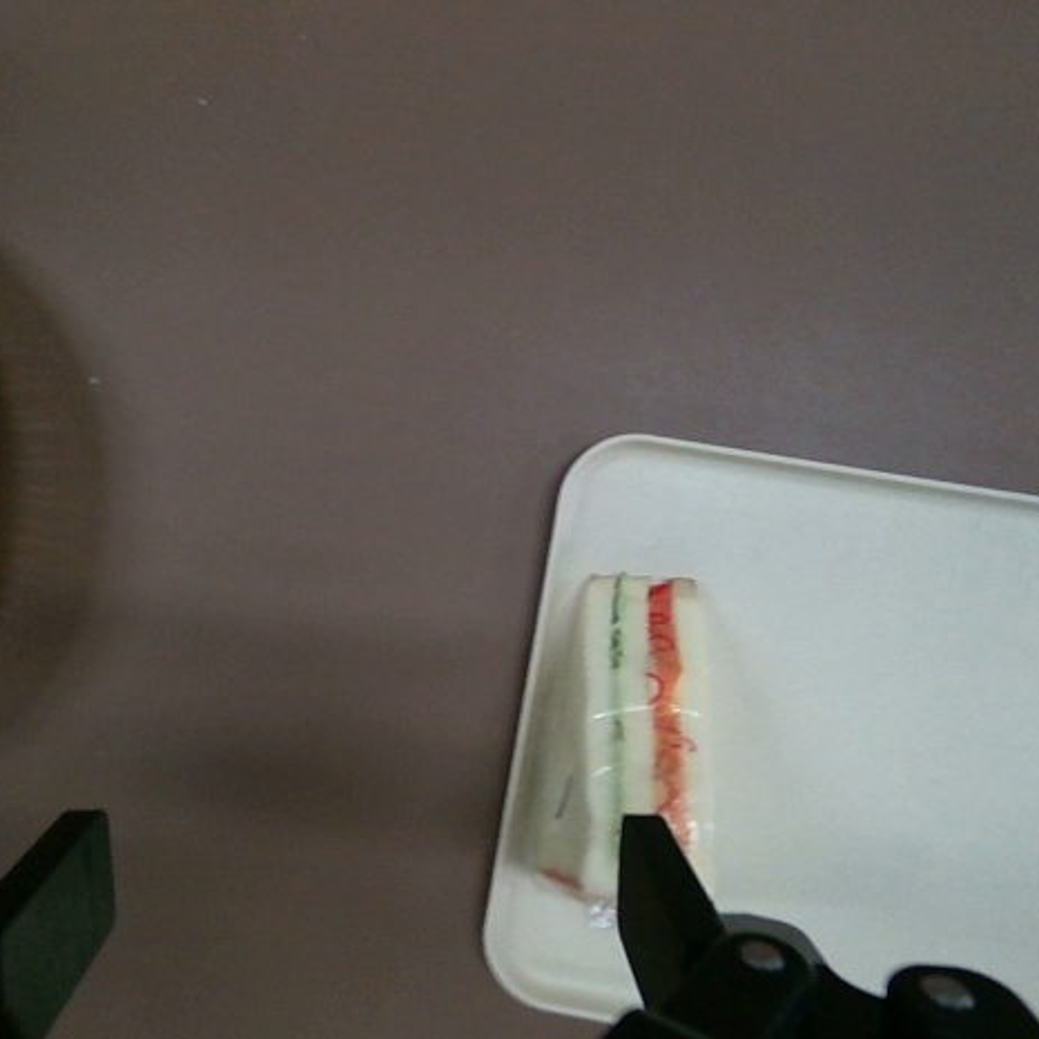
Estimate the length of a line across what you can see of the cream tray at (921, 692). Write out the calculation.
Real size: about 21.1 cm
Opposite edges: (815, 940), (862, 472)
Apparent size = sqrt((862 - 815)^2 + (940 - 472)^2) = 470 px
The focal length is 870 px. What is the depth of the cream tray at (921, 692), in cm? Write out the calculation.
Depth = focal length * real size / apparent size = 870 * 21.1 / 470 = 39.1 cm
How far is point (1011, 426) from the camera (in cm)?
37.6
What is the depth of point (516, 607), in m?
0.399
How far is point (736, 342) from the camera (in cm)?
38.6
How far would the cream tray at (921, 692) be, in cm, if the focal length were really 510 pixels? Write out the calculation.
Depth = focal length * real size / apparent size = 510 * 21.1 / 470 = 22.9 cm
